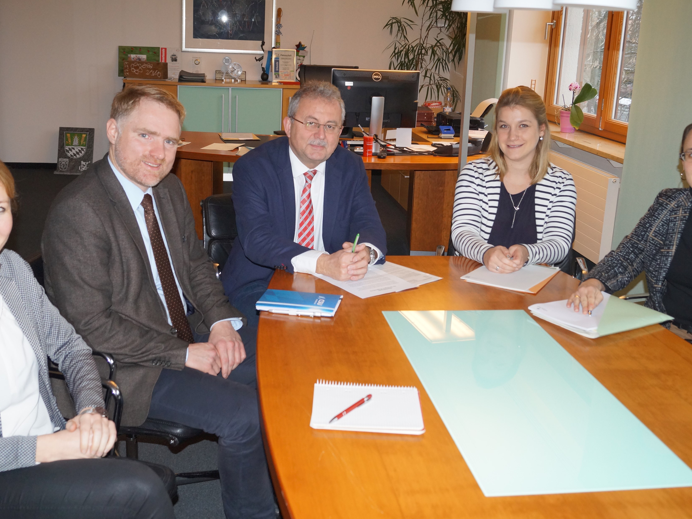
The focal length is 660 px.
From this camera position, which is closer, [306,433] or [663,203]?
[306,433]

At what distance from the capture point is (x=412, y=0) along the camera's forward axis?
296 inches

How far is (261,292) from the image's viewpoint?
7.94 feet

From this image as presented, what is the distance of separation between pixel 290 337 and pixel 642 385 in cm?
83

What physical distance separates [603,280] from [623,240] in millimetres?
183

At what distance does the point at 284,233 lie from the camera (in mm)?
2481

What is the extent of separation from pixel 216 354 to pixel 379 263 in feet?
2.21

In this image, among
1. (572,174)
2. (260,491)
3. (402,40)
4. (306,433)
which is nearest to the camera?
(306,433)

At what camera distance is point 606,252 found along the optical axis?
14.6 feet

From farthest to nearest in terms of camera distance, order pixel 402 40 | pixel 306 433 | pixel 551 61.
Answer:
pixel 402 40, pixel 551 61, pixel 306 433

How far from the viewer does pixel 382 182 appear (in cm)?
736

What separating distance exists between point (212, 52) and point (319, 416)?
6.85m

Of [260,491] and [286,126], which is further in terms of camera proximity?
[286,126]

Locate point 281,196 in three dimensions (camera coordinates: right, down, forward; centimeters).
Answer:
(-25, -24, 248)

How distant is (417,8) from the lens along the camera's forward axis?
760cm

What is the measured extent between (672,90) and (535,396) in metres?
2.82

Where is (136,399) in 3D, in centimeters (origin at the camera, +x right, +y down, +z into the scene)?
(-58, 39, 179)

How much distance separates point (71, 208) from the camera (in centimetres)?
179

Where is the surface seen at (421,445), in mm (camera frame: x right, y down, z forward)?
(137, 339, 1205)

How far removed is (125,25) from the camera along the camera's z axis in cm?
719

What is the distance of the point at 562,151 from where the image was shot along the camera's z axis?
5326 mm

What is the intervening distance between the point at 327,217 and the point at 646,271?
46.2 inches

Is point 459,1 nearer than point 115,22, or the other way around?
point 459,1
